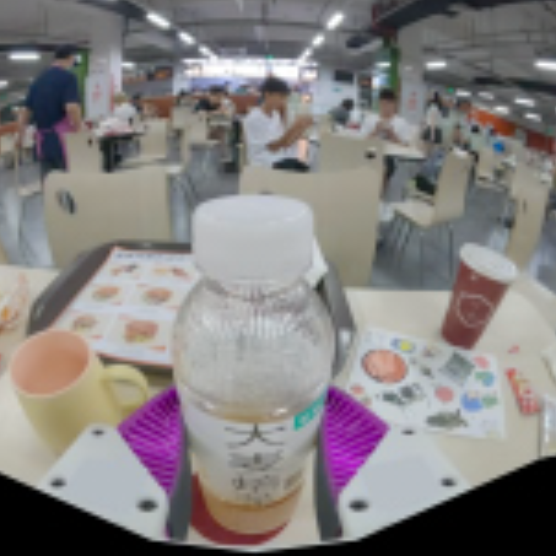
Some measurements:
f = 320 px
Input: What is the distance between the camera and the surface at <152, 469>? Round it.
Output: 3 in.
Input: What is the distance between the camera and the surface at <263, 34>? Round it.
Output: 237 in.
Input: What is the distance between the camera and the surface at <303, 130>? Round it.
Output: 87 in.
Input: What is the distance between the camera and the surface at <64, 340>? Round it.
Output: 10 in.
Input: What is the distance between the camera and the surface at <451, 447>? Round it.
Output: 10 in.
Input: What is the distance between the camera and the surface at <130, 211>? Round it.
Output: 27 in.
